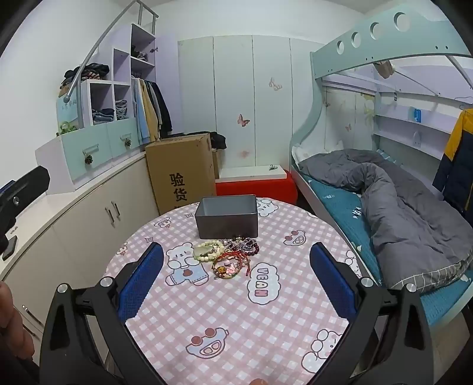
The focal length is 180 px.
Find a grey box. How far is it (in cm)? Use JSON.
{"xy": [230, 215], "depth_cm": 40.0}
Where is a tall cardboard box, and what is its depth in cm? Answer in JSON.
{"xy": [179, 163], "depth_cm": 121.2}
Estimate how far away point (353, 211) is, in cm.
95.8
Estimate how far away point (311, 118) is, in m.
1.696
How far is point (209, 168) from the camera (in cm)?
135.8
